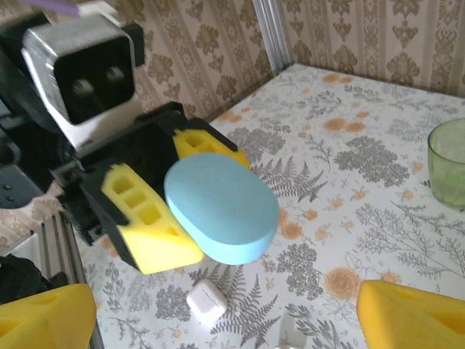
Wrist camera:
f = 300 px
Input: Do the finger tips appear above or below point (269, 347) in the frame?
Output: above
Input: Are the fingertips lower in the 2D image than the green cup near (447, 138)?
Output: yes
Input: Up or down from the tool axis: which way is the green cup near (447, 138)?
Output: down
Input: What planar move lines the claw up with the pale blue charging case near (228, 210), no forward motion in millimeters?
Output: right: 2 / up: 7
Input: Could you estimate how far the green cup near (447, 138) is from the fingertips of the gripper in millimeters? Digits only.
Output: 404
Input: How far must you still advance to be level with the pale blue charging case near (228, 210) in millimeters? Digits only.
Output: 43
